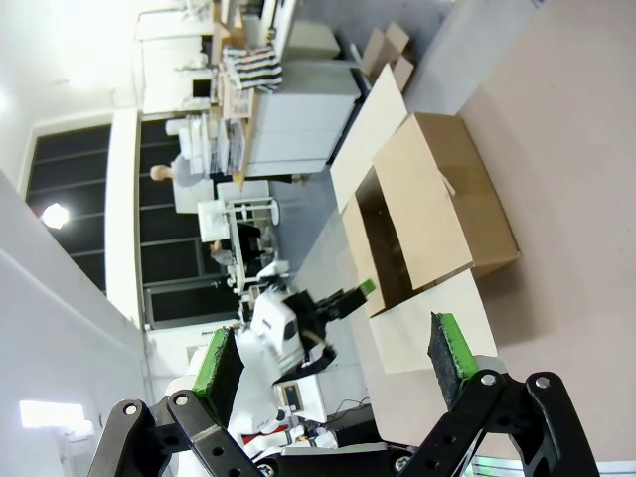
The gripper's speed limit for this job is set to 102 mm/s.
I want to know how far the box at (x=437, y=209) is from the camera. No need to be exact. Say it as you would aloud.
Forty-nine centimetres

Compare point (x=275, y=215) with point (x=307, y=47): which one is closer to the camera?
Point (x=307, y=47)

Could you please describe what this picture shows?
A sideways view of a cluttered indoor workspace shows an open cardboard box on a table, with black and green gripper fingers at the edge and a white and black robot arm nearby.

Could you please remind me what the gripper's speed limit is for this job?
102 mm/s

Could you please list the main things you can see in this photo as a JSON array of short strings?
["open cardboard box", "tabletop", "black gripper fingers with green edges", "white and black robot arm", "white cabinet", "striped cloth-like item", "dark windows", "grey floor"]

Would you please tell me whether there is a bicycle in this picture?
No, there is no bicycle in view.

